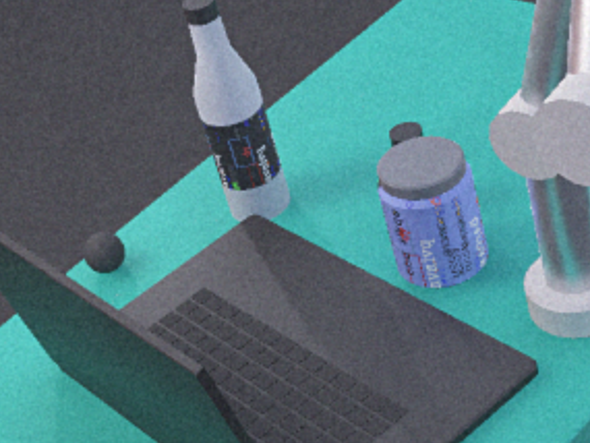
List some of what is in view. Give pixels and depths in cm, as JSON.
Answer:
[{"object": "laptop", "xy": [284, 363], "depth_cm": 129.6}, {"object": "ball", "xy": [104, 253], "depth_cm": 144.6}, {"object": "bottle", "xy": [234, 116], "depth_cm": 140.9}]

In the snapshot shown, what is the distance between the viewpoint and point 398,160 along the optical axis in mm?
1314

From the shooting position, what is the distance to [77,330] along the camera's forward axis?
46.22 inches

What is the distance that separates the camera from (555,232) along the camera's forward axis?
1.213 metres

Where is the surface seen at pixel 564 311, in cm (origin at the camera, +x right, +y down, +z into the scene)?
(21.2, 7.1, 124.1)

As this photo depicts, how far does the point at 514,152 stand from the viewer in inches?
46.03

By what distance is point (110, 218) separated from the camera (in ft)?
9.558

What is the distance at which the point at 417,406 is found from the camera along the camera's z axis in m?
1.223

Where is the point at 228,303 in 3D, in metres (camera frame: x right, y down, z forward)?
(-0.059, 0.072, 1.376)

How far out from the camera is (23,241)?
2.920m

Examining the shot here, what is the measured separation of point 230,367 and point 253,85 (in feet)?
0.880

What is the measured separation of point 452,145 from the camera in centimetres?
131.2
